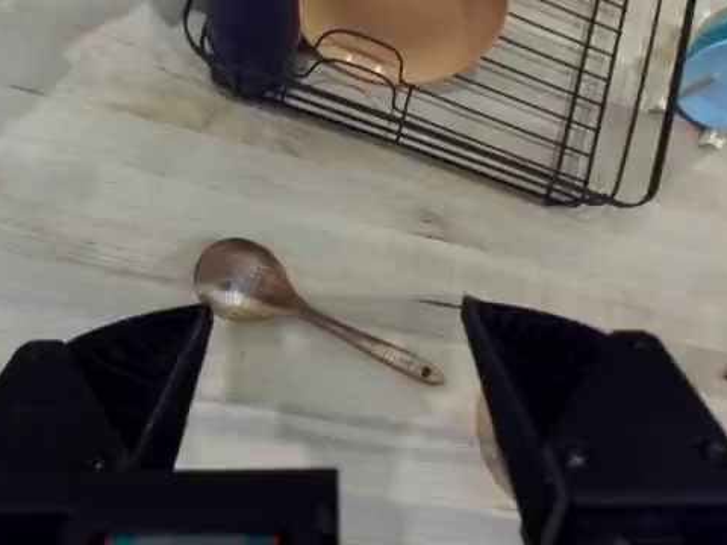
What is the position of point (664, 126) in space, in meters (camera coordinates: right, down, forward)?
(0.254, -0.124, 0.484)

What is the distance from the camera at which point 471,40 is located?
46.9 centimetres

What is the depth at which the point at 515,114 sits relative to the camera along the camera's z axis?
55.7 centimetres

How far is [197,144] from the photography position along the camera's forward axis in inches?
18.81

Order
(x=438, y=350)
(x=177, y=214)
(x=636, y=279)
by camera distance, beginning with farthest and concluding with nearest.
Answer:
1. (x=636, y=279)
2. (x=438, y=350)
3. (x=177, y=214)

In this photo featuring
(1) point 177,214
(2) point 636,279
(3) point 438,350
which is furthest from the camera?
(2) point 636,279

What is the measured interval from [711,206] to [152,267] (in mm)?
566

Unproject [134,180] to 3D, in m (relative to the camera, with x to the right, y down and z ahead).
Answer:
(-0.197, -0.079, 0.462)

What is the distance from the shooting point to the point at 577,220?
56.4cm

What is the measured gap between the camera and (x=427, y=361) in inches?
19.90

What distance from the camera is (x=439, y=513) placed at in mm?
506

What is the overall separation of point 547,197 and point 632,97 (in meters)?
0.151

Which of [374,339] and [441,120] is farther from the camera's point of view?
[441,120]

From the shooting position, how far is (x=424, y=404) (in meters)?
0.510

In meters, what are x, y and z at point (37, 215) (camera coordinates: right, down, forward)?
(-0.270, -0.047, 0.441)

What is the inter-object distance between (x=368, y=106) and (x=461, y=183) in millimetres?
115

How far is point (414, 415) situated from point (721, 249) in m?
0.375

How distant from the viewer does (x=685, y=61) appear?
53.8 centimetres

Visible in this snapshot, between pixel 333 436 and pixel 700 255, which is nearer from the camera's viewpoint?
pixel 333 436

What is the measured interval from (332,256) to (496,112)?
0.219 meters

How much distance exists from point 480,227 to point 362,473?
0.825 feet

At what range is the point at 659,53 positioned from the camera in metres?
0.600

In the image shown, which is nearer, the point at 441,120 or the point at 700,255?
the point at 441,120
